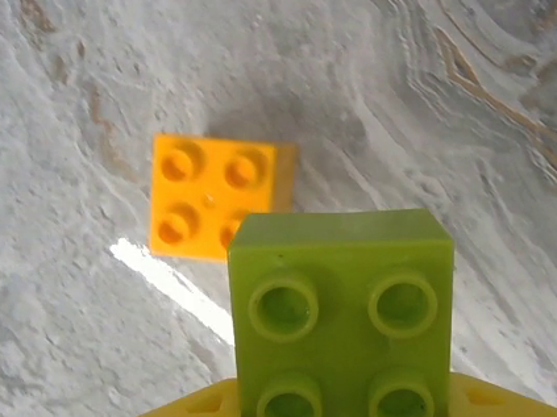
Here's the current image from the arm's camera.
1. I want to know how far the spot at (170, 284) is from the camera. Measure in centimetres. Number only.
18.1
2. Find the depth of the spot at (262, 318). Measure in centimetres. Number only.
7.3
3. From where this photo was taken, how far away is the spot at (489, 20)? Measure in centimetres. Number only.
15.1
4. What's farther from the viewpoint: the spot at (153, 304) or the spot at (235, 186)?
spot at (153, 304)
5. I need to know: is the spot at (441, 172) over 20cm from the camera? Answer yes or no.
no
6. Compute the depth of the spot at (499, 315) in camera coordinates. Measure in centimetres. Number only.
16.2
